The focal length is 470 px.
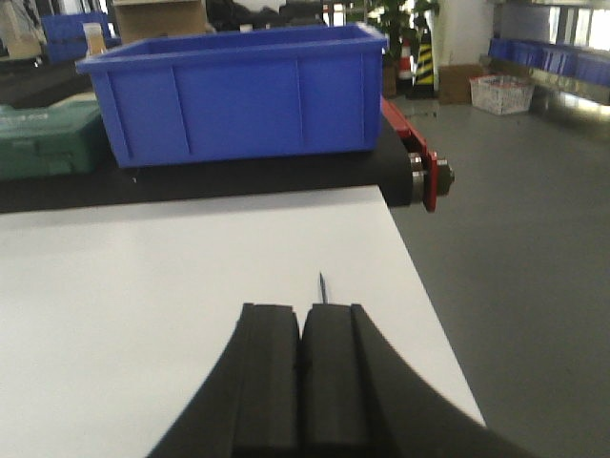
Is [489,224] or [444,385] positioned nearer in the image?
[444,385]

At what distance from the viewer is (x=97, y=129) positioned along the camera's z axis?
83.0 cm

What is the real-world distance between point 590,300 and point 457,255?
519 mm

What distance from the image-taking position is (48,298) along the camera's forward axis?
0.54 m

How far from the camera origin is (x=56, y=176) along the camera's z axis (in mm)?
799

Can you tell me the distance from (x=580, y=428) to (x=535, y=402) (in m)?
0.12

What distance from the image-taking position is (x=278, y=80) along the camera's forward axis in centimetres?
73.9

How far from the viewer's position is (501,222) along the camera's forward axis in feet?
7.45

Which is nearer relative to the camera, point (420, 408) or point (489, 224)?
point (420, 408)

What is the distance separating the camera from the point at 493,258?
6.531 ft

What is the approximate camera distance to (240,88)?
74.4 cm

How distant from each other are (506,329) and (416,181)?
3.412 ft

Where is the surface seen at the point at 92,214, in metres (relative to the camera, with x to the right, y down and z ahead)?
(-0.334, 0.000, 0.748)

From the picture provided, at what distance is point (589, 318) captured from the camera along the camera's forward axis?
62.92 inches

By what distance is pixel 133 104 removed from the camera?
0.76 m

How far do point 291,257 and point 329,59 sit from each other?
32.7 cm

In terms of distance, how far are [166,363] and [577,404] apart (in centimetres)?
127.9

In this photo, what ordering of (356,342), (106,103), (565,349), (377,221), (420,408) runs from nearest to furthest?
(420,408), (356,342), (377,221), (106,103), (565,349)

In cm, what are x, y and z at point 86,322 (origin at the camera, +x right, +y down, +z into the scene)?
(-22.6, 11.1, 49.2)

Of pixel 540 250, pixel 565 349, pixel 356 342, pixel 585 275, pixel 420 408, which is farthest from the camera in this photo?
pixel 540 250

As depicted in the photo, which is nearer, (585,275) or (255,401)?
(255,401)

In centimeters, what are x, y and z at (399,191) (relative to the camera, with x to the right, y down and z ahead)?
(15.6, -3.8, 77.7)

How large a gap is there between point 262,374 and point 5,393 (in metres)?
0.42
